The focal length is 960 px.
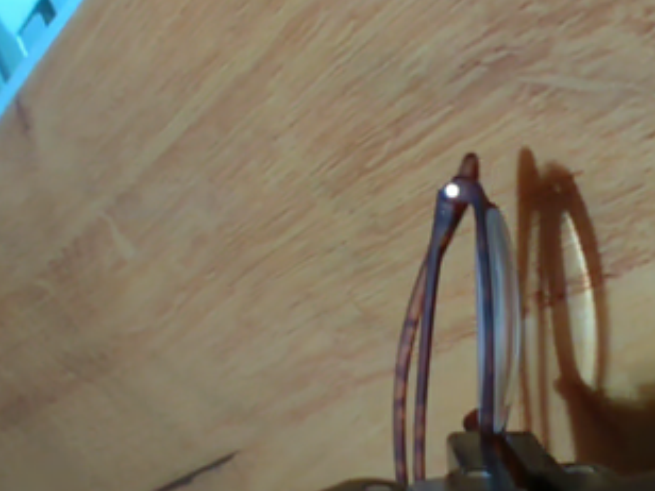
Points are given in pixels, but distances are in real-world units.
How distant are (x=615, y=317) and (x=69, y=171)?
234mm

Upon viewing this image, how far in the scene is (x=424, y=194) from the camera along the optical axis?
255mm

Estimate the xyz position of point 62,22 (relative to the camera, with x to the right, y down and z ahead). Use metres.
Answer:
(-0.099, -0.083, 0.359)

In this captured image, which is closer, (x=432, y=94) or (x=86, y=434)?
(x=432, y=94)

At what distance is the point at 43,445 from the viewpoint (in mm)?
454

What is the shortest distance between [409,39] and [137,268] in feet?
0.53

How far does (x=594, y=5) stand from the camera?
0.21 m

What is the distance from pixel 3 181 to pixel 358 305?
0.21m

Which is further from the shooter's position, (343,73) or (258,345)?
(258,345)

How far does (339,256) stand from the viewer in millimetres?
284

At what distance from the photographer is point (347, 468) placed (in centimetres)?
30.3

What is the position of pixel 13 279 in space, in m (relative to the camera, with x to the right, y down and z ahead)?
(-0.141, 0.015, 0.434)

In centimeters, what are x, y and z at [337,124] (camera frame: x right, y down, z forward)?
(0.3, -3.4, 27.2)

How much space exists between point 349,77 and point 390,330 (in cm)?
7.3

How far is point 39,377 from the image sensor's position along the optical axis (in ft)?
1.44

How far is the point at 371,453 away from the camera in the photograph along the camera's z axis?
0.29 metres

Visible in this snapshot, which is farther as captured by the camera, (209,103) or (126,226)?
(126,226)

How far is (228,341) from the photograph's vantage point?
333 millimetres

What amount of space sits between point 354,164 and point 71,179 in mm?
153

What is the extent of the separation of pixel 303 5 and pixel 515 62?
0.235ft

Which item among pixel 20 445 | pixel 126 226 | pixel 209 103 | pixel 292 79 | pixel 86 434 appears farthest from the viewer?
pixel 20 445

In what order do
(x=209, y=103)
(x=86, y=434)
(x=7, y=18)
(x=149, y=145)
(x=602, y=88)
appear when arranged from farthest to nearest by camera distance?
(x=86, y=434)
(x=7, y=18)
(x=149, y=145)
(x=209, y=103)
(x=602, y=88)

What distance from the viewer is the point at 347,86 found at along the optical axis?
0.27 m
